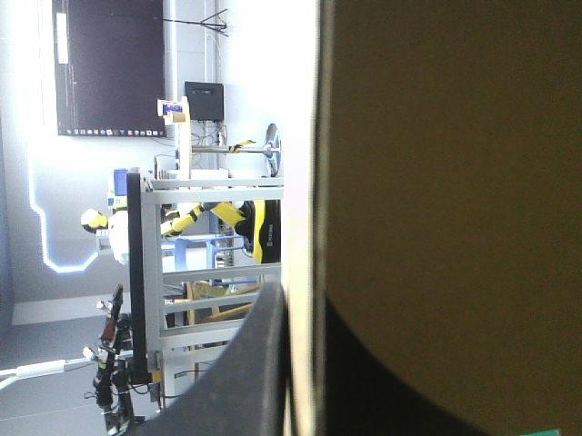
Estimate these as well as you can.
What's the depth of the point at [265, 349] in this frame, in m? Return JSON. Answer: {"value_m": 0.083}
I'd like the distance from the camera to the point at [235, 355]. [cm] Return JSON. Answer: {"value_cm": 8.1}
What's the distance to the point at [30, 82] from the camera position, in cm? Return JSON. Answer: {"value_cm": 438.2}
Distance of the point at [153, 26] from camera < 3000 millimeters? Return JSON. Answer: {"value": false}
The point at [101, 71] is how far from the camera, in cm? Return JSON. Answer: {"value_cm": 452.9}
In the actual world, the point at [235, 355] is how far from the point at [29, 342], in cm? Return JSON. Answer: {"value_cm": 504.2}
